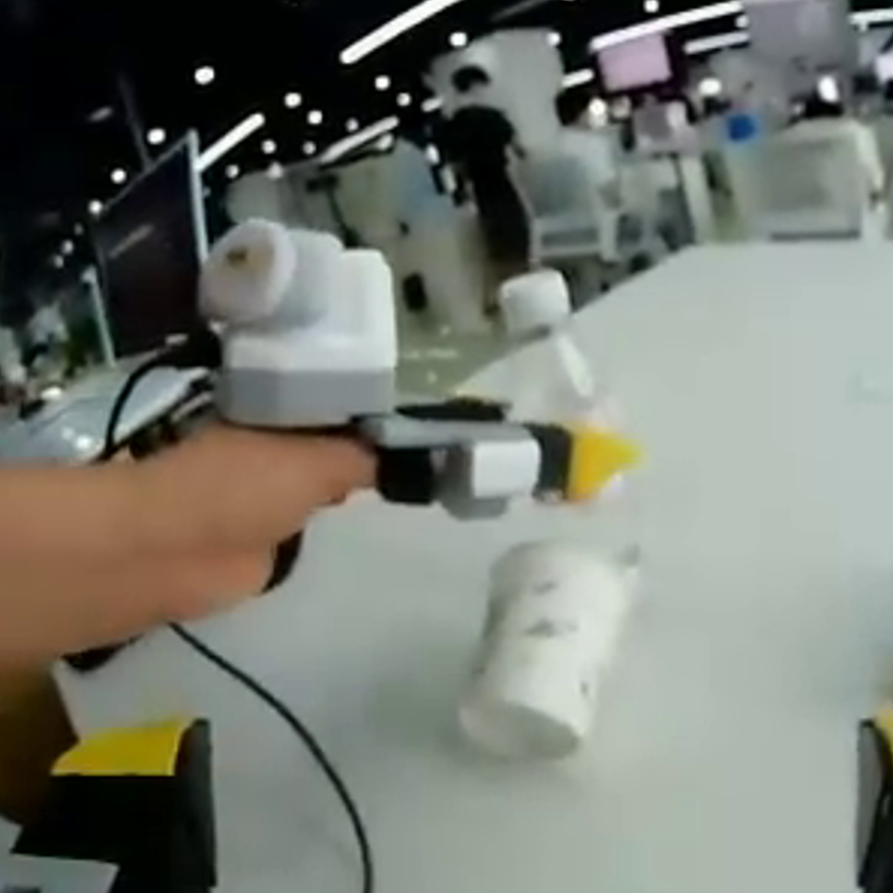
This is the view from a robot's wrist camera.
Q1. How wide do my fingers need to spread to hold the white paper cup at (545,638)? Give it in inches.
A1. 2 inches

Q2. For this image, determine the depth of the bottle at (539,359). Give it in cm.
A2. 31 centimeters

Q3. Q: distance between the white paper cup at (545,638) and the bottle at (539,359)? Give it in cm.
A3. 14 centimeters

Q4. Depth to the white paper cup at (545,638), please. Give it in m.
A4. 0.26 meters

